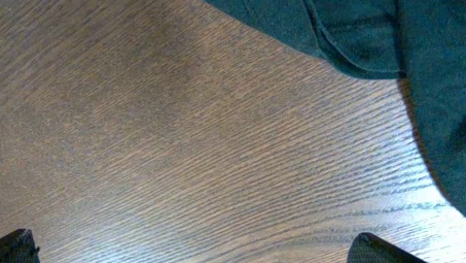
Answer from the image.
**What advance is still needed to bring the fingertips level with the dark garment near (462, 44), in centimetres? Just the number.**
7.7

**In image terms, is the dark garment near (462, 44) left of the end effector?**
Nope

